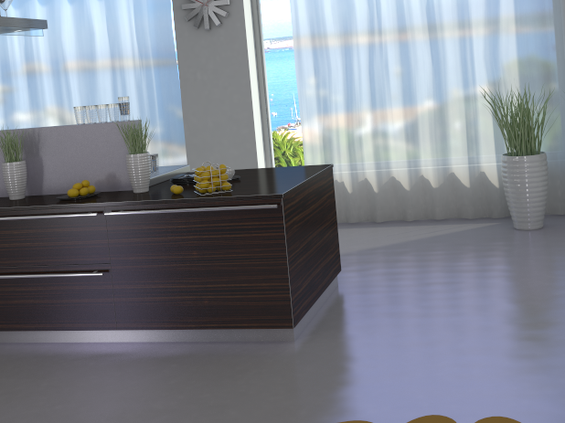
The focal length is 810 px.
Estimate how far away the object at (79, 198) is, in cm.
508.0
